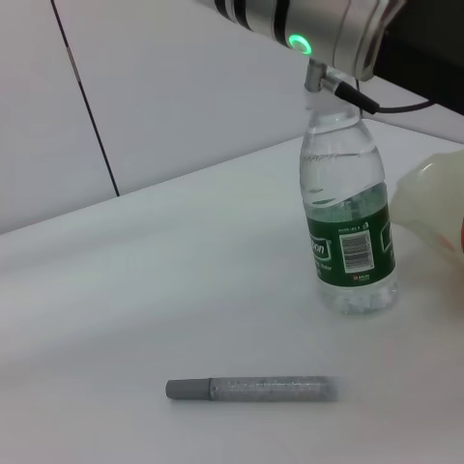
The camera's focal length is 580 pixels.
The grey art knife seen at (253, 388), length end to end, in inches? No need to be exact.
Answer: 4 in
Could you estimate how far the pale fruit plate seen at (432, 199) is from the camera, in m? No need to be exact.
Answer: 0.52 m
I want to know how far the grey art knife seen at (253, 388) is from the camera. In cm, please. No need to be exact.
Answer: 38 cm
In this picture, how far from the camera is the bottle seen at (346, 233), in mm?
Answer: 409 mm
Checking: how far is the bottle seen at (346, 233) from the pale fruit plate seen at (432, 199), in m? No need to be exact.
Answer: 0.15 m
